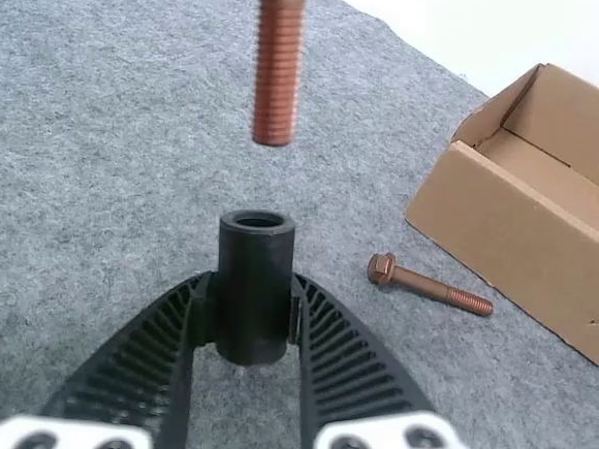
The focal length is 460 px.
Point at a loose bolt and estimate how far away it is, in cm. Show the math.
Position in the image: (429, 285)
Endpoints: (368, 264), (490, 301)
Size in the image = √((490 - 368)² + (301 - 264)²) = 127 px
Physical size ≈ 7.6 cm
Depth = focal length × physical size / size in the image = 460 × 7.6 / 127 = 27.5 cm
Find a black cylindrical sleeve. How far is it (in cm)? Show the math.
Position in the image: (255, 283)
Endpoints: (246, 364), (255, 210)
Size in the image = √((255 - 246)² + (364 - 210)²) = 154 px
Physical size ≈ 4.2 cm
Depth = focal length × physical size / size in the image = 460 × 4.2 / 154 = 12.5 cm
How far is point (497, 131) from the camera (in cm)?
41.4
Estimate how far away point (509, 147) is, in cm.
40.6
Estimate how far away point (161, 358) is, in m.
0.095
